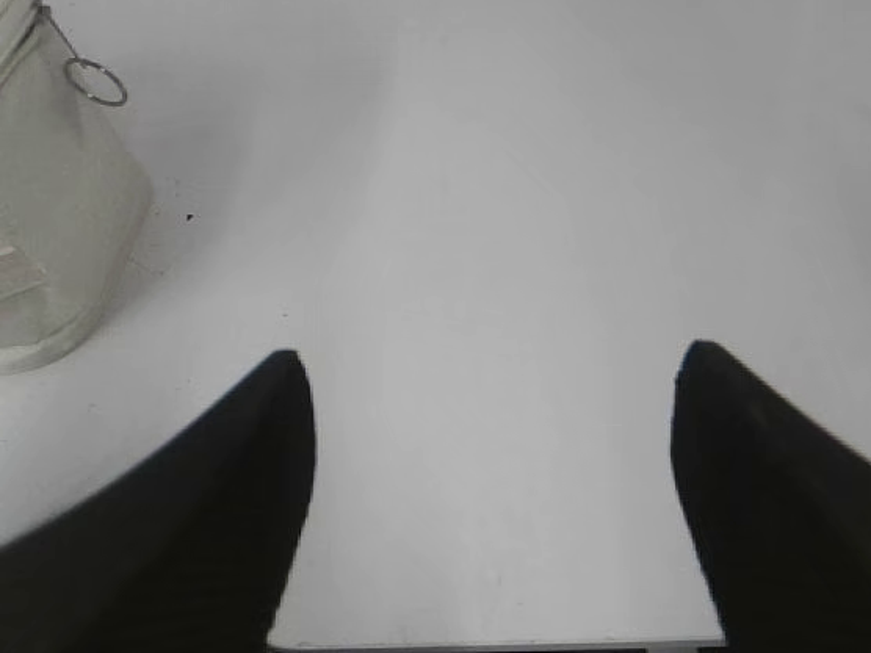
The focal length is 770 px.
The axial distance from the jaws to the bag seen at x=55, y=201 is 0.21m.
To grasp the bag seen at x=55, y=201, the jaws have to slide left.
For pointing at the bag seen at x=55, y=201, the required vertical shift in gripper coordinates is down.
